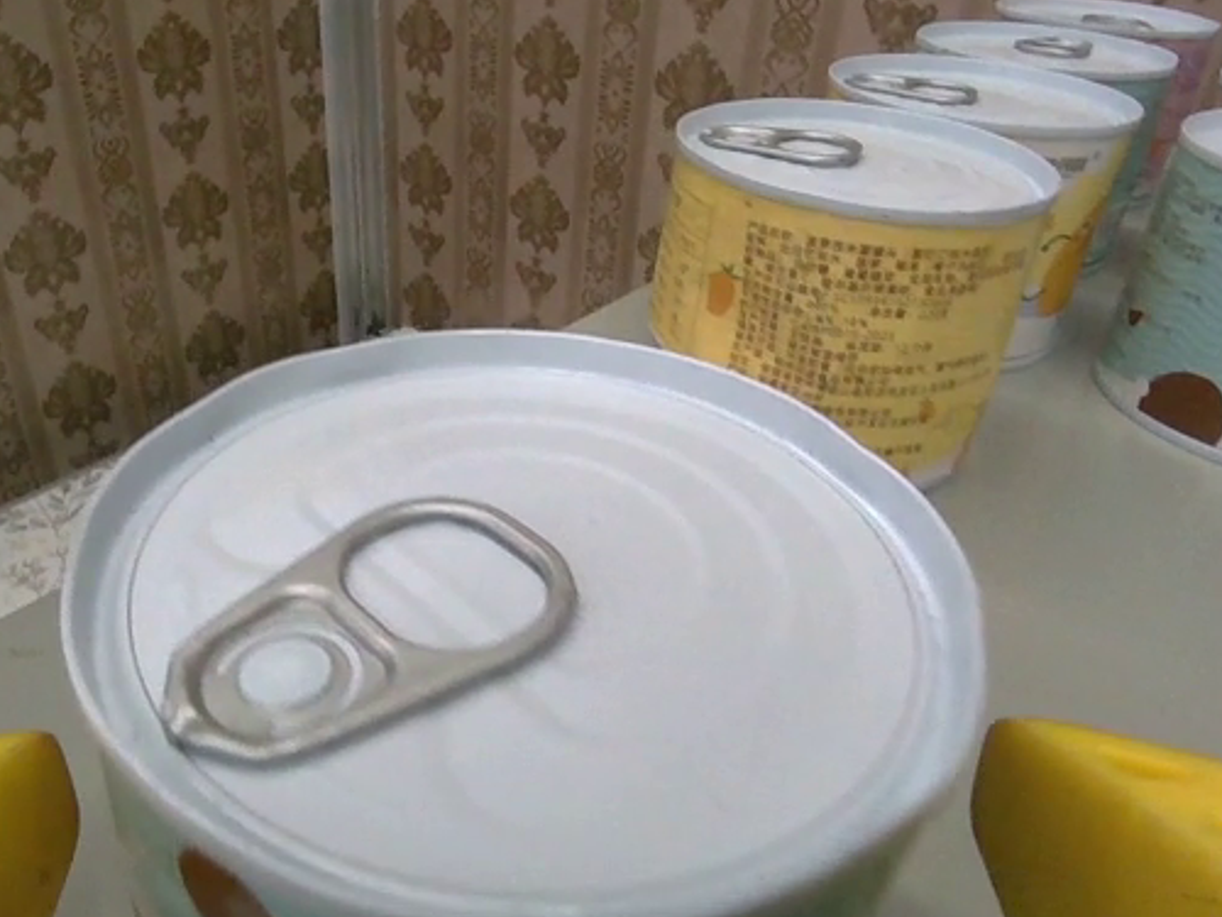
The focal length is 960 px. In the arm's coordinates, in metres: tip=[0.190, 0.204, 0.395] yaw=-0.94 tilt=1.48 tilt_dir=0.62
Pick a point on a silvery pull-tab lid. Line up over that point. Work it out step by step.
Silvery pull-tab lid: pixel (296, 668)
Going straight down, the gripper lands at: (525, 773)
Offset right in the picture ≈ -0.017 m
Offset up in the picture ≈ -0.012 m, after correcting for the viewing angle (in raw pixels, the point is above the landing spot)
Picture right, in the arm's axes = (cos(yaw), sin(yaw)) = (cos(-0.94), sin(-0.94)) = (0.590, -0.808)
Picture up, in the arm's axes = (-sin(yaw), cos(yaw)) = (0.808, 0.590)
Move = offset right × picture right + offset up × picture up = -0.017 × (0.590, -0.808) + (-0.012) × (0.808, 0.590) = (-0.020, 0.007) m
New position = tip + move = (0.190, 0.204) + (-0.020, 0.007) = (0.170, 0.211) m
Length of the move = √((-0.020)² + 0.007²) = 0.021 m
Lined up before the move (within 0.02 m)? 0.021 ≥ 0.02, so no
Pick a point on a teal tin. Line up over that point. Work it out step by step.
Teal tin: pixel (1193, 363)
Going straight down, the gripper lands at: (525, 773)
Offset right in the picture ≈ 0.152 m
Offset up in the picture ≈ 0.122 m
Picture right, in the arm's axes = (cos(yaw), sin(yaw)) = (cos(-0.94), sin(-0.94)) = (0.590, -0.808)
Picture up, in the arm's axes = (-sin(yaw), cos(yaw)) = (0.808, 0.590)
Move = offset right × picture right + offset up × picture up = 0.152 × (0.590, -0.808) + 0.122 × (0.808, 0.590) = (0.188, -0.051) m
New position = tip + move = (0.190, 0.204) + (0.188, -0.051) = (0.378, 0.153) m
Length of the move = √(0.188² + (-0.051)²) = 0.195 m
Lined up before the move (within 0.02 m)? 0.195 ≥ 0.02, so no
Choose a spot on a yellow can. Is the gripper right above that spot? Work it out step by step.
Yellow can: pixel (844, 253)
Going straight down, the gripper lands at: (525, 773)
Offset right in the picture ≈ 0.058 m
Offset up in the picture ≈ 0.095 m
Picture right, in the arm's axes = (cos(yaw), sin(yaw)) = (cos(-0.94), sin(-0.94)) = (0.590, -0.808)
Picture up, in the arm's axes = (-sin(yaw), cos(yaw)) = (0.808, 0.590)
Move = offset right × picture right + offset up × picture up = 0.058 × (0.590, -0.808) + 0.095 × (0.808, 0.590) = (0.111, 0.009) m
New position = tip + move = (0.190, 0.204) + (0.111, 0.009) = (0.301, 0.213) m
Length of the move = √(0.111² + 0.009²) = 0.111 m
Lined up (within 0.02 m)? 0.111 ≥ 0.02, so no
